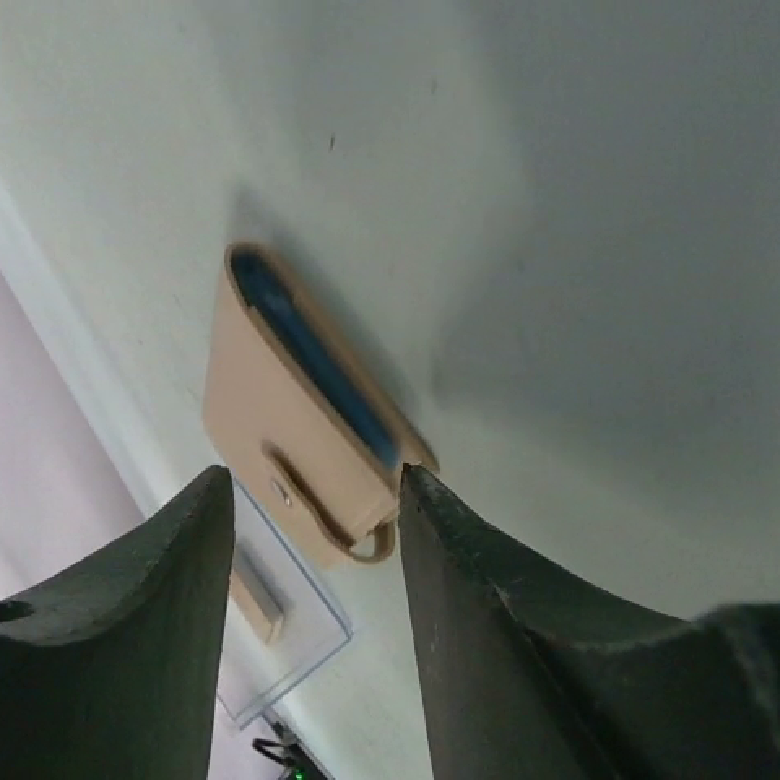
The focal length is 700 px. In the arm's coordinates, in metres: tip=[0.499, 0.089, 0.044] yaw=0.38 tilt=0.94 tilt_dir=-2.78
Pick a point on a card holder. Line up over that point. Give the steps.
Card holder: pixel (316, 439)
Spot straight below the gripper: (414, 414)
Gap right in the picture ≈ -0.017 m
Gap up in the picture ≈ -0.017 m
Picture right, in the arm's axes = (cos(yaw), sin(yaw)) = (cos(0.38), sin(0.38)) = (0.929, 0.371)
Picture up, in the arm's axes = (-sin(yaw), cos(yaw)) = (-0.371, 0.929)
Move = gap right × picture right + gap up × picture up = -0.017 × (0.929, 0.371) + (-0.017) × (-0.371, 0.929) = (-0.009, -0.022) m
New position = tip + move = (0.499, 0.089) + (-0.009, -0.022) = (0.490, 0.067) m
Distance to move = √((-0.009)² + (-0.022)²) = 0.024 m
Lined up before moving (within 0.02 m)? 0.024 ≥ 0.02, so no
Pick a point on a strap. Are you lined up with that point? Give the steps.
Strap: pixel (291, 486)
Spot straight below the gripper: (414, 414)
Gap right in the picture ≈ -0.026 m
Gap up in the picture ≈ -0.047 m
Picture right, in the arm's axes = (cos(yaw), sin(yaw)) = (cos(0.38), sin(0.38)) = (0.929, 0.371)
Picture up, in the arm's axes = (-sin(yaw), cos(yaw)) = (-0.371, 0.929)
Move = gap right × picture right + gap up × picture up = -0.026 × (0.929, 0.371) + (-0.047) × (-0.371, 0.929) = (-0.007, -0.053) m
New position = tip + move = (0.499, 0.089) + (-0.007, -0.053) = (0.492, 0.036) m
Distance to move = √((-0.007)² + (-0.053)²) = 0.053 m
Lined up (within 0.02 m)? 0.053 ≥ 0.02, so no
